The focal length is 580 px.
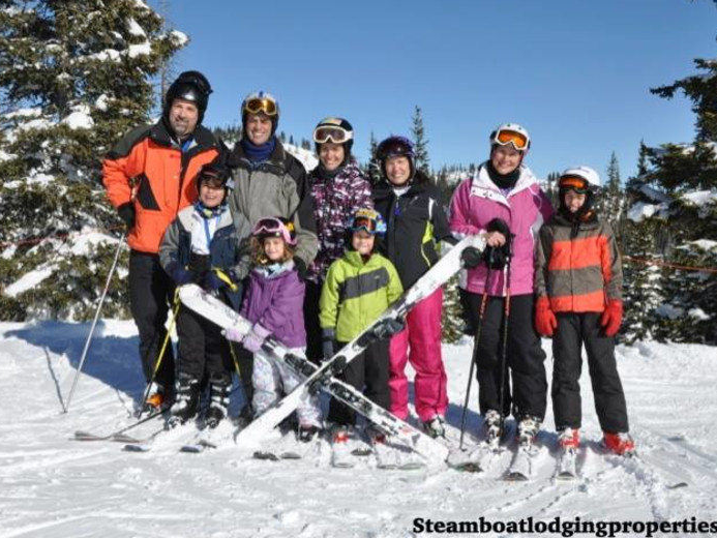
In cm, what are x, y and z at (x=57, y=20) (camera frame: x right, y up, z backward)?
(-670, 555, -1320)

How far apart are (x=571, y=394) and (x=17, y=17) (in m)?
14.7

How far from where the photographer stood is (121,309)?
13.9 m

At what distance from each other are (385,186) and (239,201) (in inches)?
45.5

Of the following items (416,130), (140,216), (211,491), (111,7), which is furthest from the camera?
(416,130)

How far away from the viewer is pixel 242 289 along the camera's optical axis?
4.62 metres

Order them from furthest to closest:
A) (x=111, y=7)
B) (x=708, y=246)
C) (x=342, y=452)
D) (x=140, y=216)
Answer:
(x=111, y=7)
(x=708, y=246)
(x=140, y=216)
(x=342, y=452)

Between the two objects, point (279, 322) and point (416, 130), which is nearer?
point (279, 322)

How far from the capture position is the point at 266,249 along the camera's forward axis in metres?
4.28

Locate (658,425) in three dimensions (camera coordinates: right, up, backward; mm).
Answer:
(2564, -1339, -4898)

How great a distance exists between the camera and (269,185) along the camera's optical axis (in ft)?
15.0

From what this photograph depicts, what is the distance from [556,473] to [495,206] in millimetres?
1902

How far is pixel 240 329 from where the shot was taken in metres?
4.22

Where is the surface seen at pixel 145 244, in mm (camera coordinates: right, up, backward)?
(-1771, 203, -4906)

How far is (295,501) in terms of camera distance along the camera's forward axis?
123 inches

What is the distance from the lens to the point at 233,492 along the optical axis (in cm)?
325

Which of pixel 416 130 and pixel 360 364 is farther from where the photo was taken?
pixel 416 130

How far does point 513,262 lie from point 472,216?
0.47 m

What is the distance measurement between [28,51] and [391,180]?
12.1 m

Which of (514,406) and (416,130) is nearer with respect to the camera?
(514,406)

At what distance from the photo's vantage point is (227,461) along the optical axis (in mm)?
3818

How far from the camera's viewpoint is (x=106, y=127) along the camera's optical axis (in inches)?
507

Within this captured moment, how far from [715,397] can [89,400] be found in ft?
20.3
